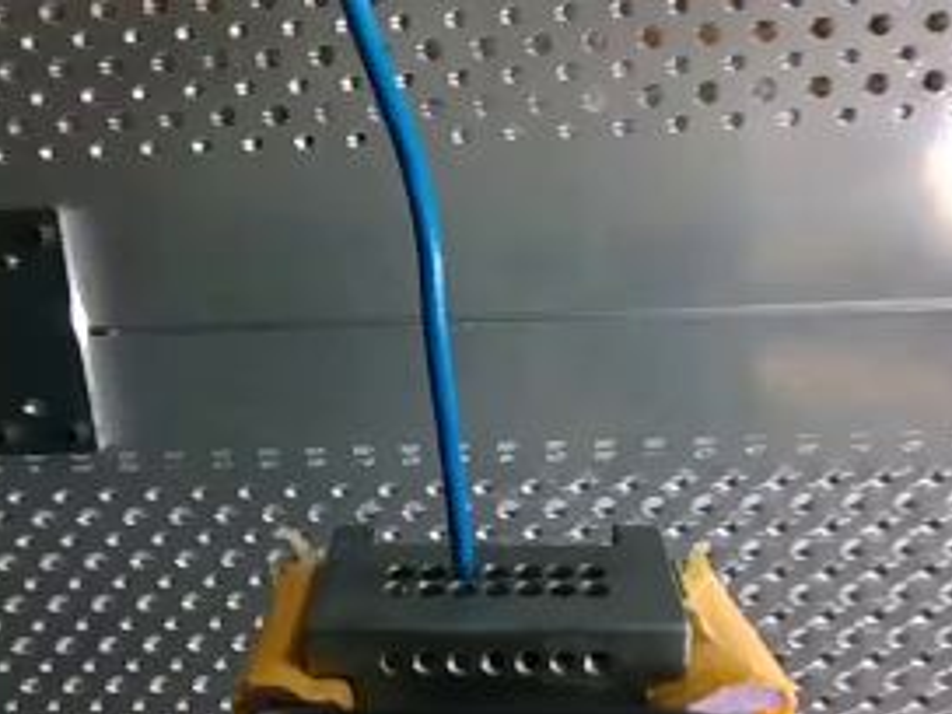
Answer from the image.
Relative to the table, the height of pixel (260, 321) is 0.0 cm.
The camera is 41.2 cm above the table.
